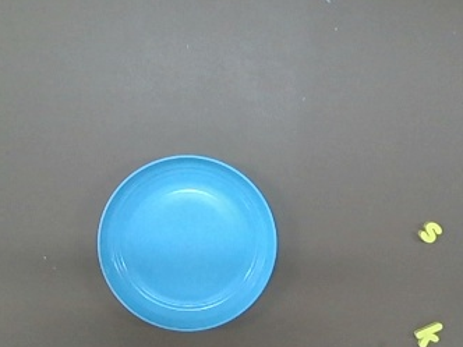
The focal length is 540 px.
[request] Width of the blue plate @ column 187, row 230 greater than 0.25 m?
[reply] No
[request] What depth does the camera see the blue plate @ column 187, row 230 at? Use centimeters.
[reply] Around 61.4 cm.
